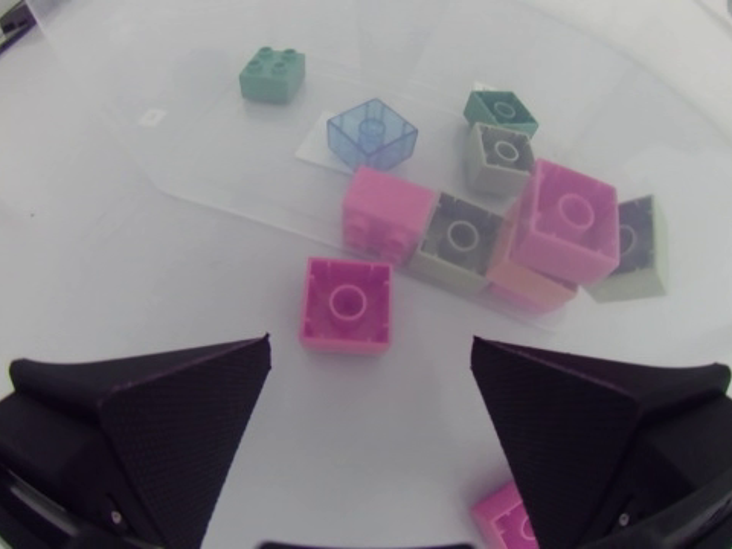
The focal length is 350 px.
Does the loose brick measure less than 5.3 cm from side to side? Reply YES or NO.
YES
Checking: how far is the loose brick from my camera right now? Tell me briefly.
From where the picture was taken, the loose brick is about 13 cm away.
